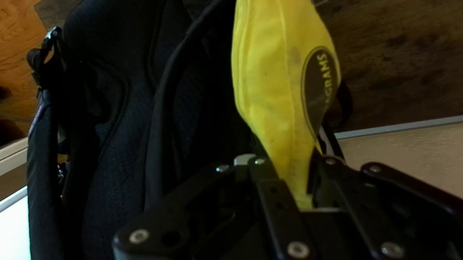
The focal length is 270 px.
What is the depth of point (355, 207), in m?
0.089
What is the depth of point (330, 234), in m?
0.085
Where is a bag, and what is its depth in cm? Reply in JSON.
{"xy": [137, 110], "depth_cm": 34.5}
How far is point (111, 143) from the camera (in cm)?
32.7
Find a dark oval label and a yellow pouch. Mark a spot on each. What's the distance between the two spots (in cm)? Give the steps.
Dark oval label: at (320, 83), depth ≈ 12.4 cm
Yellow pouch: at (285, 64), depth ≈ 12.2 cm
Difference across the image ≈ 1.9 cm
Depth difference = 12.4 − 12.2 = 0.2 cm
Total distance = √(difference across the image² + depth difference²) = √(1.9² + 0.2²) = 1.9 cm
